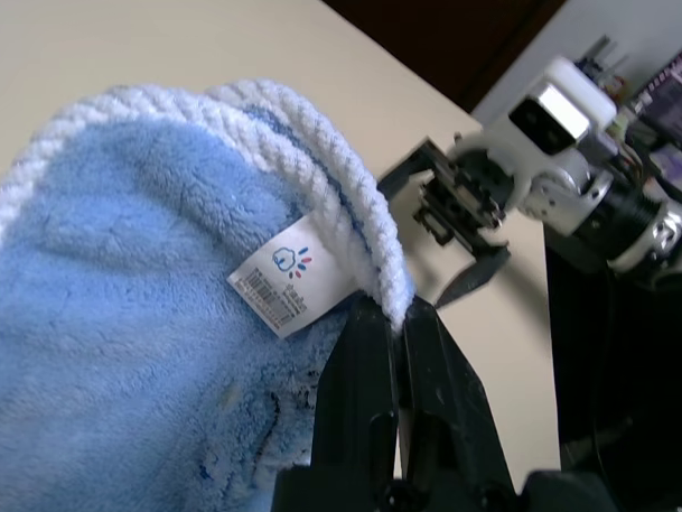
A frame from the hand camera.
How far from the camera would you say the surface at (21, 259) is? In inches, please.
4.6 inches
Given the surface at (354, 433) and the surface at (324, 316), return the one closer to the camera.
The surface at (354, 433)
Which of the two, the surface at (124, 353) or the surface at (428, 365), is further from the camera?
The surface at (124, 353)
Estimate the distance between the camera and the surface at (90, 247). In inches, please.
4.8 inches
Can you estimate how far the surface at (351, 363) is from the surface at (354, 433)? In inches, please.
0.7 inches
